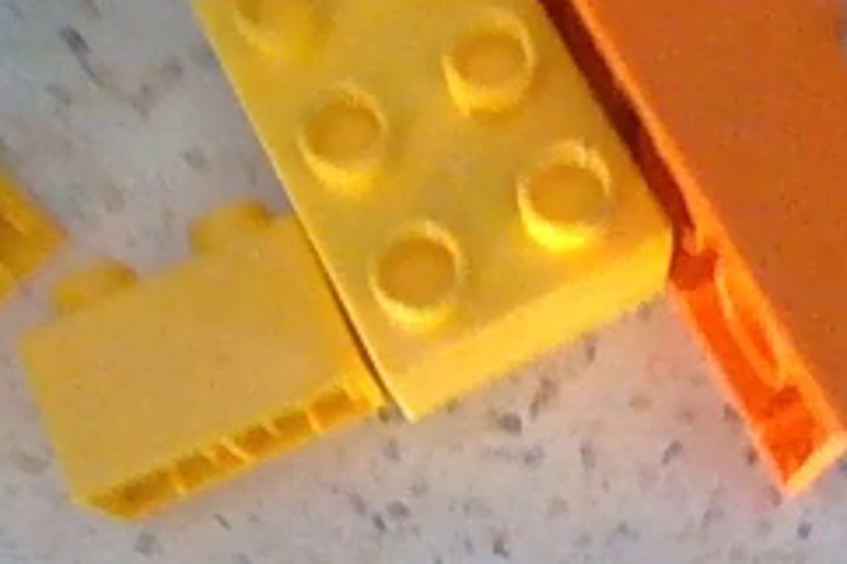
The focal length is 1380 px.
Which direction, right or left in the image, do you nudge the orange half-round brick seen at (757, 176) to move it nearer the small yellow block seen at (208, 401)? left
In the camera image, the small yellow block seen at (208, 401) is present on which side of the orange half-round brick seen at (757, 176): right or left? left
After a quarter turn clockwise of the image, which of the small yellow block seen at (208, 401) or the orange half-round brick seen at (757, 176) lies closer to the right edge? the orange half-round brick
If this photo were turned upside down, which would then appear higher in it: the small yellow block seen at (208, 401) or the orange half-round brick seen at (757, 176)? the small yellow block
